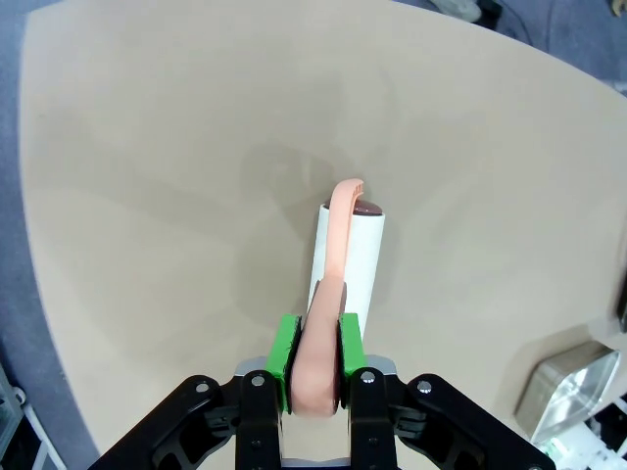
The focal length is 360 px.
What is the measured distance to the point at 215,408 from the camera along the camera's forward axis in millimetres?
96

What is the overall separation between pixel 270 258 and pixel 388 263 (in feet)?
0.31

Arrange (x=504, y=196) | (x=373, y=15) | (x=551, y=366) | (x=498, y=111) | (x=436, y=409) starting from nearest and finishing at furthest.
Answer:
(x=436, y=409), (x=373, y=15), (x=498, y=111), (x=504, y=196), (x=551, y=366)

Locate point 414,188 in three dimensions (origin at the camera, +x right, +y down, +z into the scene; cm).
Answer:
(8.0, -4.1, 27.0)

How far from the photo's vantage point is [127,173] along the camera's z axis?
0.21 metres

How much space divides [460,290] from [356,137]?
0.568 ft

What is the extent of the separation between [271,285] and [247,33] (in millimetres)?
181

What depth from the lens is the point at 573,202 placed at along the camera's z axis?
0.32 m

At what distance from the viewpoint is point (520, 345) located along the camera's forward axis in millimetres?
362

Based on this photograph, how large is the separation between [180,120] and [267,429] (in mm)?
198

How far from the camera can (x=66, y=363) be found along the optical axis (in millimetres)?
239

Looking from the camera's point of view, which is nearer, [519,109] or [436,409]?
[436,409]

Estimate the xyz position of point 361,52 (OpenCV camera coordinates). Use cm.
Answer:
(3.5, -13.5, 22.9)

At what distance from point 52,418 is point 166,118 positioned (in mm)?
1692

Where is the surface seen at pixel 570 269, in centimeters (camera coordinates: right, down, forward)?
(31.4, 3.5, 35.2)

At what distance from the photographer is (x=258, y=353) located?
27.7cm

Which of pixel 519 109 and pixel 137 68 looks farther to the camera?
pixel 519 109

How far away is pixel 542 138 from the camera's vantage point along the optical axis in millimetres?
289

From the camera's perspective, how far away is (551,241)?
0.33m

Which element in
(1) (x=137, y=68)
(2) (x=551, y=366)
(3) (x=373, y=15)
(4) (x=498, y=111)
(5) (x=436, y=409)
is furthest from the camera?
(2) (x=551, y=366)

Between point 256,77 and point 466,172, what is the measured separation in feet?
0.61

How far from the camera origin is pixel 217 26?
0.660 feet

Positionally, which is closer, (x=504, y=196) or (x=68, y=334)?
(x=68, y=334)
